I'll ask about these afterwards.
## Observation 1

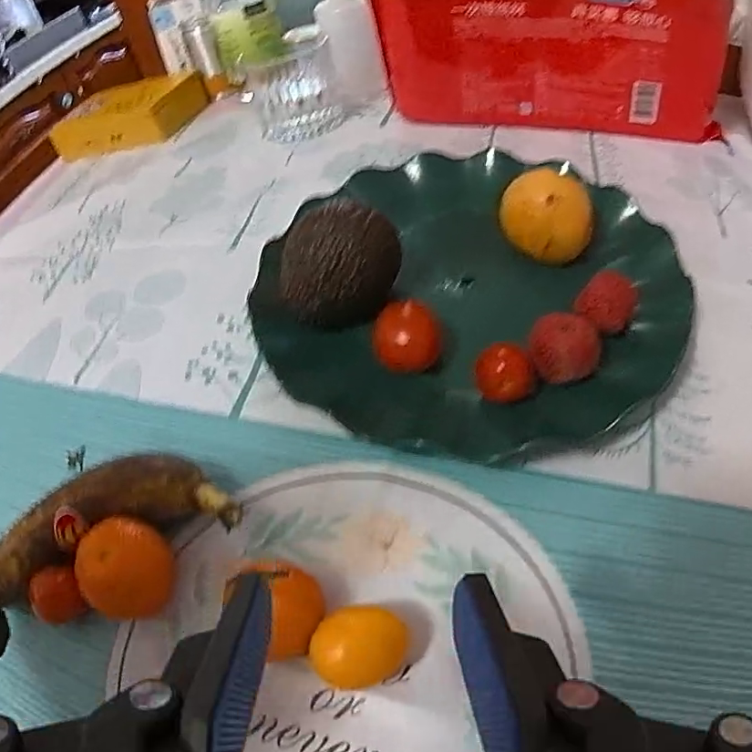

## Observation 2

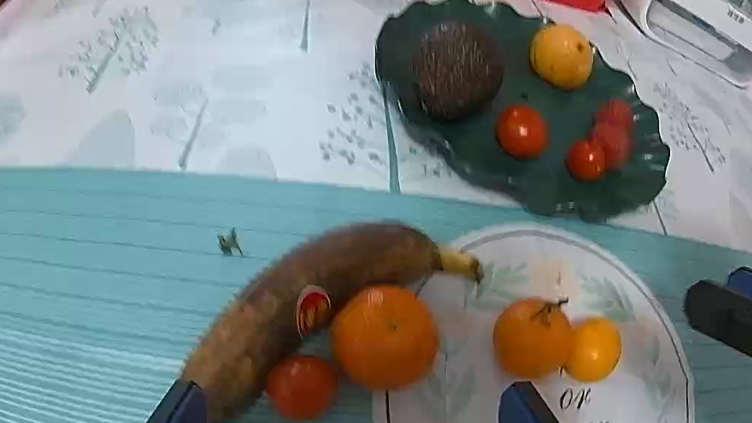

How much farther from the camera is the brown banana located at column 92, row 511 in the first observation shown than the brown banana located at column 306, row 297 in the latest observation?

4.5 cm.

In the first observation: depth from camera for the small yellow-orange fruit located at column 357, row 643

About 18.8 cm.

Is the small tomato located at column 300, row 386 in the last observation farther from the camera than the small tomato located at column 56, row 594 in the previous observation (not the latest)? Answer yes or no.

No.

